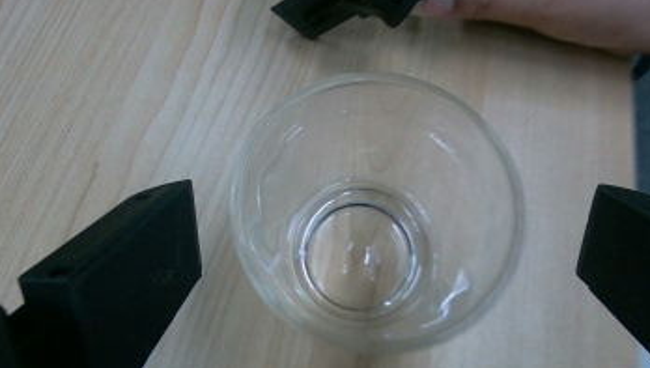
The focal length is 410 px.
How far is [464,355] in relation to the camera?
0.164m

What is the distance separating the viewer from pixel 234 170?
0.195 metres

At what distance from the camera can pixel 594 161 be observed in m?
0.192

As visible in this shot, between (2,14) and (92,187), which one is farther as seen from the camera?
(2,14)

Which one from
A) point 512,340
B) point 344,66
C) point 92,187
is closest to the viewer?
point 512,340

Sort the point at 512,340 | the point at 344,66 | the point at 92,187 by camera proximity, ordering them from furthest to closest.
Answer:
the point at 344,66
the point at 92,187
the point at 512,340

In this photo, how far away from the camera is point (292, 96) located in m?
0.208

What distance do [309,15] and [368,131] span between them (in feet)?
0.205

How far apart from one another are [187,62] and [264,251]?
0.110 metres

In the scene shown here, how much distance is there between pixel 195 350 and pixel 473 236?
0.423 ft

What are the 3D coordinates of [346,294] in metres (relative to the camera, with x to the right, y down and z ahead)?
(0.010, 0.047, 0.174)

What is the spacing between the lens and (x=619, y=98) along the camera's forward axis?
204mm

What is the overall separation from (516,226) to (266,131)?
127 millimetres

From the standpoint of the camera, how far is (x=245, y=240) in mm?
183

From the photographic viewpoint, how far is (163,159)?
7.81 inches

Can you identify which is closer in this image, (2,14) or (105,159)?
(105,159)

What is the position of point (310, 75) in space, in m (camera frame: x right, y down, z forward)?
(-0.007, -0.057, 0.214)

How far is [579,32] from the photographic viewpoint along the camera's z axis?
0.187 m

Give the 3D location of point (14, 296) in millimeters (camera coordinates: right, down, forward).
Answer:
(-130, 47, 177)

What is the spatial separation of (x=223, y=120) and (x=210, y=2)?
0.251 ft

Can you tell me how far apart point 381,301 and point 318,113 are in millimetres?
96

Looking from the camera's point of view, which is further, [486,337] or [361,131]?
[361,131]

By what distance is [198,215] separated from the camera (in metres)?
0.188
